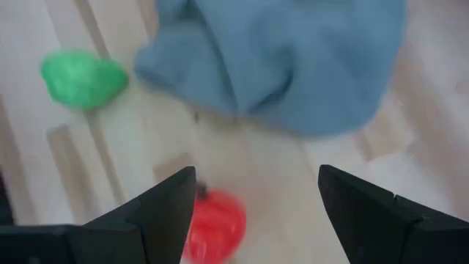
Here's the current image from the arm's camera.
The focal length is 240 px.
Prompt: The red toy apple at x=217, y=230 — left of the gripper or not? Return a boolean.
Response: true

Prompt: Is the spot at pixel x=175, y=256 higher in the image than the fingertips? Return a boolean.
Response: false

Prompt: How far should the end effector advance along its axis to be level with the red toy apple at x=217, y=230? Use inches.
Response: about 1.3 inches

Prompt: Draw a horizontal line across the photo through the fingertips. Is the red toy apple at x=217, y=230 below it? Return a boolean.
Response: true

